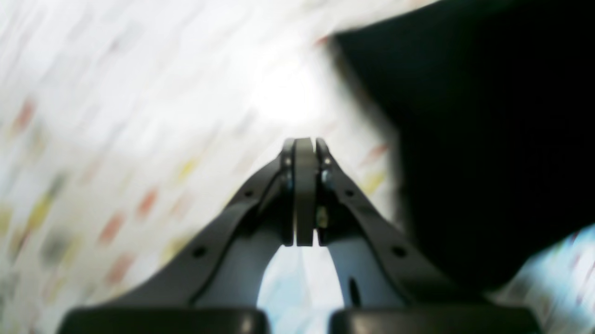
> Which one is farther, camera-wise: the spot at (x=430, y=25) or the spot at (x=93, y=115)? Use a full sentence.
Between the spot at (x=430, y=25) and the spot at (x=93, y=115), the more distant from the lens is the spot at (x=430, y=25).
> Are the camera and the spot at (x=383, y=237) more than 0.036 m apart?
Yes.
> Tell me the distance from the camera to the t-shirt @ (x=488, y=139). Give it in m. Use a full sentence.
From the lens, the t-shirt @ (x=488, y=139) is about 0.172 m away.
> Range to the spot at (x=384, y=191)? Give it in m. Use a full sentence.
In this image, the depth of the spot at (x=384, y=191) is roughly 0.164 m.
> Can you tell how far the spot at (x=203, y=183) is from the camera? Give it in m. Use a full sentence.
Seen from the camera, the spot at (x=203, y=183) lies at a depth of 0.147 m.
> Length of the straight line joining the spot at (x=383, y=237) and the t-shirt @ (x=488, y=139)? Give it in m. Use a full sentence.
The spot at (x=383, y=237) and the t-shirt @ (x=488, y=139) are 0.151 m apart.
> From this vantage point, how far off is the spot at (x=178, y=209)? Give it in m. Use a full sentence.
From the lens, the spot at (x=178, y=209) is about 0.145 m away.
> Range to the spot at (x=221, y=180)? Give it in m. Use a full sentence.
Measured from the camera, the spot at (x=221, y=180) is 0.148 m away.
